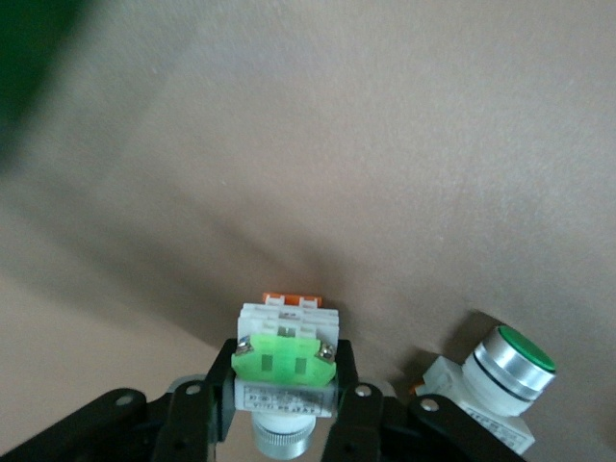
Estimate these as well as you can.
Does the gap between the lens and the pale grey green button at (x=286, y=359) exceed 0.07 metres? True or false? True.
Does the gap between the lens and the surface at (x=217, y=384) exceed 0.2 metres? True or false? False.
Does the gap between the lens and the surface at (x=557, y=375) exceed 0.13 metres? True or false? True.
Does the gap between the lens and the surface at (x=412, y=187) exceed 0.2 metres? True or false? False.
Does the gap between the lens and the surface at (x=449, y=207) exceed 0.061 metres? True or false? True.
